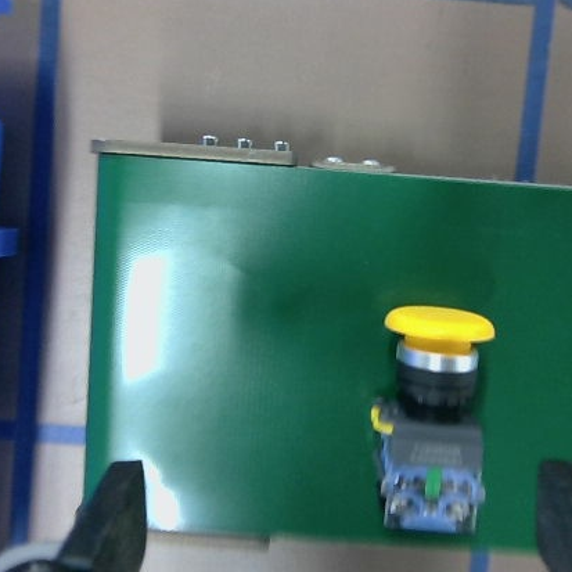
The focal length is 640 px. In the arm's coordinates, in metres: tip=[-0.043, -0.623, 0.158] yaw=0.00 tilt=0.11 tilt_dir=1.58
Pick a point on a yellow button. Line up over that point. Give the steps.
Yellow button: pixel (442, 330)
Spot straight below the gripper: (331, 385)
Offset right in the image ≈ 0.042 m
Offset up in the image ≈ 0.023 m
Image right, in the arm's axes = (cos(yaw), sin(yaw)) = (cos(0.00), sin(0.00)) = (1.000, 0.000)
Image up, in the arm's axes = (-sin(yaw), cos(yaw)) = (0.000, 1.000)
Move = offset right · image right + offset up · image up = 0.042 · (1.000, 0.000) + 0.023 · (0.000, 1.000) = (0.042, 0.023) m
New position = tip + move = (-0.043, -0.623) + (0.042, 0.023) = (-0.001, -0.600) m
Distance to move = √(0.042² + 0.023²) = 0.048 m
Lined up to begin with (within 0.02 m)? 0.048 ≥ 0.02, so no
